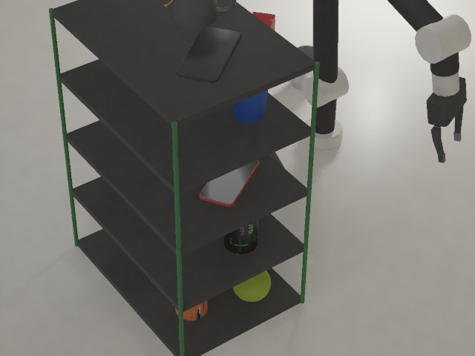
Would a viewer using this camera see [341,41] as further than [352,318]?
Yes

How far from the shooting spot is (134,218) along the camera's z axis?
2.443 meters

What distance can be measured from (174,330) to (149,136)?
448mm

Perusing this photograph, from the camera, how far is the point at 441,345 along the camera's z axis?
240.0 cm

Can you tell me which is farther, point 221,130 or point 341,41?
point 341,41

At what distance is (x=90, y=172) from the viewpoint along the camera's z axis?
280.1cm

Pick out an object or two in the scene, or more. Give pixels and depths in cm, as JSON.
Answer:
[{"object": "phone", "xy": [228, 185], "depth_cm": 228.5}]

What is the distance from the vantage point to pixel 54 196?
273.4cm

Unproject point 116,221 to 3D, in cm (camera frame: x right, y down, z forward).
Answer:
(-24.5, 8.8, 243.6)

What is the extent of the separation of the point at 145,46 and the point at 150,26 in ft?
0.212

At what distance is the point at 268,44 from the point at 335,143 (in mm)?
762

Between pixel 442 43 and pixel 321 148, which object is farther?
pixel 321 148

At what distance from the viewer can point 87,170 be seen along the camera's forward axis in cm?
280.5

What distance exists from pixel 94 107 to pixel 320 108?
2.417ft

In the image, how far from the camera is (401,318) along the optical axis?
8.058ft

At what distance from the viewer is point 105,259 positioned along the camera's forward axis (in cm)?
256.2

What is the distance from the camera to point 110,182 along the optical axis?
7.573ft

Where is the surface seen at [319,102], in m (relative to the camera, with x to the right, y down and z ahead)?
(0.190, -0.174, 2.777)
